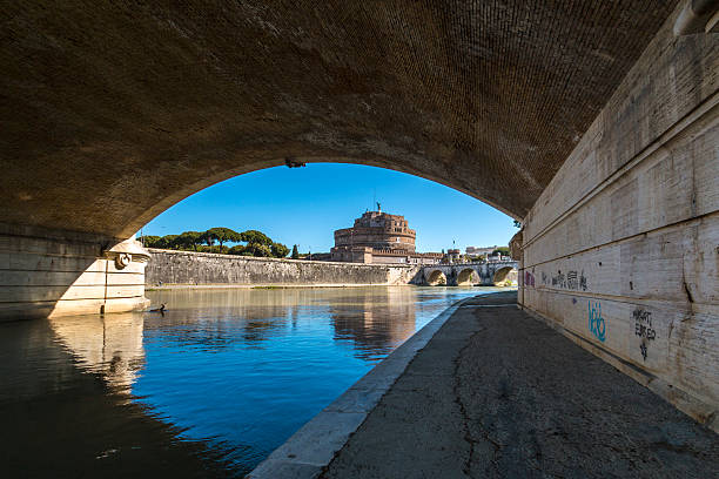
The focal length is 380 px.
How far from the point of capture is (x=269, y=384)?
5.36 meters

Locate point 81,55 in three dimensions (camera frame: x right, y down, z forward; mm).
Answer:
(-4822, -3191, 6574)

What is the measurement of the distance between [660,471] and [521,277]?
1310cm

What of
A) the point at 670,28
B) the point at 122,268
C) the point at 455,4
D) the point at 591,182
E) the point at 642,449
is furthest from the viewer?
the point at 122,268

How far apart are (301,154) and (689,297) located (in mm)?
10422

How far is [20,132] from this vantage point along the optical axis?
8625mm

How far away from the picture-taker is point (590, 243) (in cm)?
552

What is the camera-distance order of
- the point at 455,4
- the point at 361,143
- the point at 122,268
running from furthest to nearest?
the point at 122,268
the point at 361,143
the point at 455,4

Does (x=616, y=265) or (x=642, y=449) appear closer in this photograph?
(x=642, y=449)

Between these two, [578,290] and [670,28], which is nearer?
[670,28]

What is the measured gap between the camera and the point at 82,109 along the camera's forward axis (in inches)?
324

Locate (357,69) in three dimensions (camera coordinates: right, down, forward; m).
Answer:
(-0.03, -2.95, 6.58)

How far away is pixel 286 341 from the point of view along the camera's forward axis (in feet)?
29.6

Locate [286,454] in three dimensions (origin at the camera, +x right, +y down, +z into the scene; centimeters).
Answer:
(-48, 142, 249)

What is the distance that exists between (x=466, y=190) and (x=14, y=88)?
11195mm

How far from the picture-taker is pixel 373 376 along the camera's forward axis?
4.64 meters

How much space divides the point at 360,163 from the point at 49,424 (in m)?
10.4

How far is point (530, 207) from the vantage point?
37.0 ft

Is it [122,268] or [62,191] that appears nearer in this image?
[62,191]

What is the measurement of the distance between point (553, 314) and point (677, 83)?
6.11 metres

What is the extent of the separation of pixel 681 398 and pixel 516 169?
623cm

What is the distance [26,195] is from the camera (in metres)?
11.0

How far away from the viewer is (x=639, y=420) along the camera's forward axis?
2.93m
